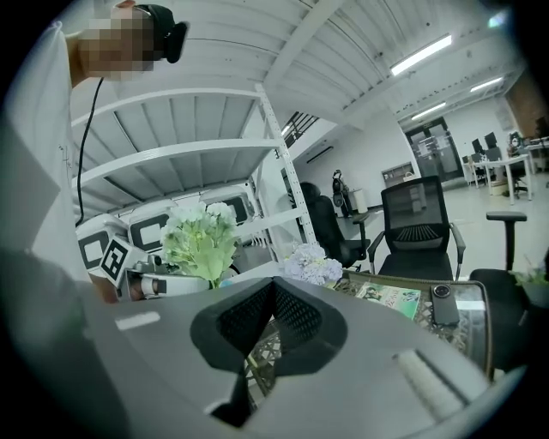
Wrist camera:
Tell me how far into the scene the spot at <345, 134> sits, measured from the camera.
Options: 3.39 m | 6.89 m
3.39 m
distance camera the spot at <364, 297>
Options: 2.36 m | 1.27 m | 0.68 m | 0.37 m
0.37 m
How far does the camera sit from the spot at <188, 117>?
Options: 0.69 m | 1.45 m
0.69 m
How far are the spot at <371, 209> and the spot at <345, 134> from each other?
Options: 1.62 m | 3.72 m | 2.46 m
2.46 m
